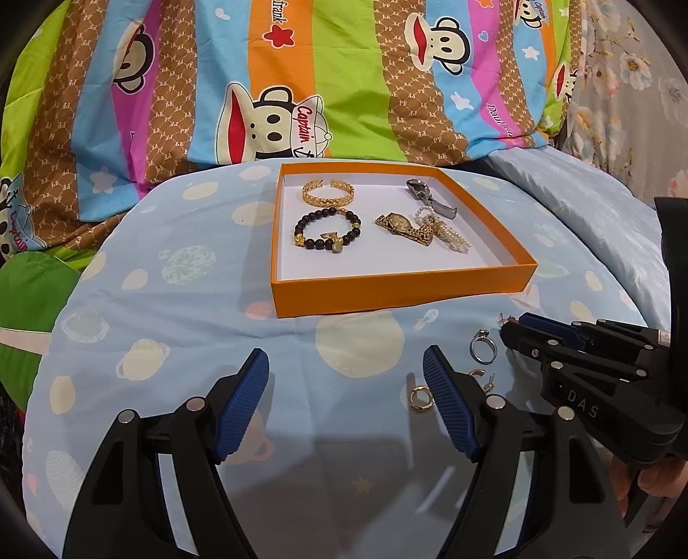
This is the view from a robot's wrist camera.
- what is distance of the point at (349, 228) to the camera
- ~24.5 cm
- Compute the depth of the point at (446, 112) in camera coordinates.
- ~47.7 cm
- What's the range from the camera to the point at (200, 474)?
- ~4.3 cm
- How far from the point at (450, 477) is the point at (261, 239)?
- ~22.5 cm
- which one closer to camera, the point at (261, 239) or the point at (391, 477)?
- The point at (391, 477)
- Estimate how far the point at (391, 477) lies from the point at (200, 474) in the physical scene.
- ~9.4 cm
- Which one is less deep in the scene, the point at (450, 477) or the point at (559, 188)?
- The point at (450, 477)
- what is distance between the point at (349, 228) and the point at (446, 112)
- ~46.2 cm
